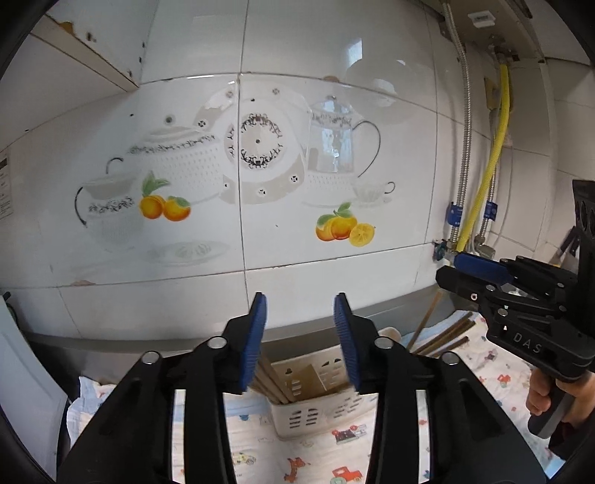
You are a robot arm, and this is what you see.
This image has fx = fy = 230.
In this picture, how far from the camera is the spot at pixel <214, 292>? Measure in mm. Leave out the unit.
296
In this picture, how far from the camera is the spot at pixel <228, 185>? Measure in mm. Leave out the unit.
255
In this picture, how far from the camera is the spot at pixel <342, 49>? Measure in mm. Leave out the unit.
229
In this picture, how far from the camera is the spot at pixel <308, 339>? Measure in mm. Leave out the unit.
348
